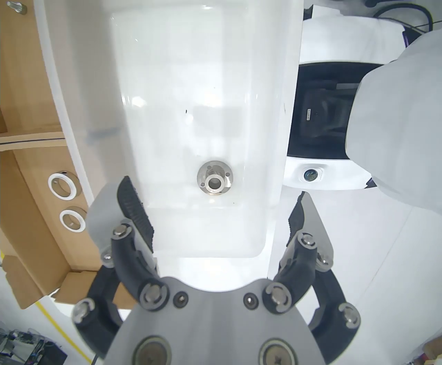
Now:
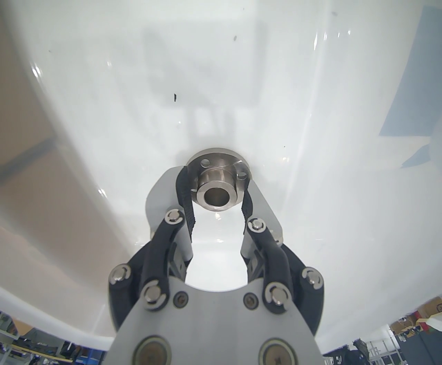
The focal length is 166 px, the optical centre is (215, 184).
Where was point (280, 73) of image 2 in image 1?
[234, 101]
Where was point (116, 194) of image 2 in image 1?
[146, 164]
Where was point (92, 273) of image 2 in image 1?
hidden
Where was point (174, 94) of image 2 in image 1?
[187, 109]
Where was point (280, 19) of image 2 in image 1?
[232, 80]
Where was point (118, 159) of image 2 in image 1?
[152, 141]
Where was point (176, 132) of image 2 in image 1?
[186, 127]
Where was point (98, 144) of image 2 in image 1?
[144, 132]
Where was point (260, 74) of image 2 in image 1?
[226, 102]
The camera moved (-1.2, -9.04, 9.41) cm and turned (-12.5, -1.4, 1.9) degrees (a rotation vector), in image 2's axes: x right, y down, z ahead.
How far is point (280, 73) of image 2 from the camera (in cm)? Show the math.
Match in image 1: (234, 101)
Lens distortion: small
Without the rotation = (234, 101) rotated by (12.5, 1.4, -1.9) degrees = (238, 48)
Disparity in x = 238 − 280 = -42 px
Pixels from centre = 238 − 215 = 23 px
Depth = (focal length × move right − pixels from centre × move ahead) / disparity = (166 × (-1.2) − 23 × 9.41) / (-42) = (-199.2 − 216.43) / (-42) = -415.63 / (-42) = 9.9 cm
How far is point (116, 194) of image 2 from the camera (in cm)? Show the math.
Match in image 1: (146, 164)
Lens distortion: small
Without the rotation = (146, 164) rotated by (12.5, 1.4, -1.9) degrees = (146, 128)
Disparity in y = 128 − 194 = -66 px
Pixels from centre = 128 − 184 = -56 px
Depth = (focal length × move down − pixels from centre × move ahead) / disparity = (166 × (-9.04) − (-56) × 9.41) / (-66) = (-1500.64 − (-526.96)) / (-66) = -973.68 / (-66) = 14.8 cm
